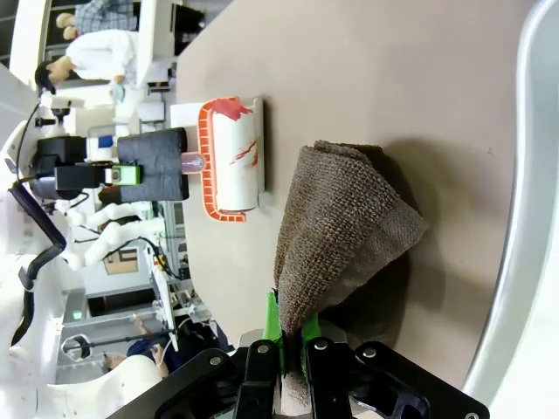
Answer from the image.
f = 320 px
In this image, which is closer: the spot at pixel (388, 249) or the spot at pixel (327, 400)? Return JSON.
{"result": "spot at pixel (327, 400)"}

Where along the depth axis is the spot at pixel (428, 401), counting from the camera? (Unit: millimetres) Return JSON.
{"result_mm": 72}

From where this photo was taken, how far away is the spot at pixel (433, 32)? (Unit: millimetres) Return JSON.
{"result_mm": 152}

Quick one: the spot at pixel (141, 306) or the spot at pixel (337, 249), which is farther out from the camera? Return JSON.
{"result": "spot at pixel (141, 306)"}

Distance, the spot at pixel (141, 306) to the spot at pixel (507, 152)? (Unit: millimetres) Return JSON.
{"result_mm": 6095}

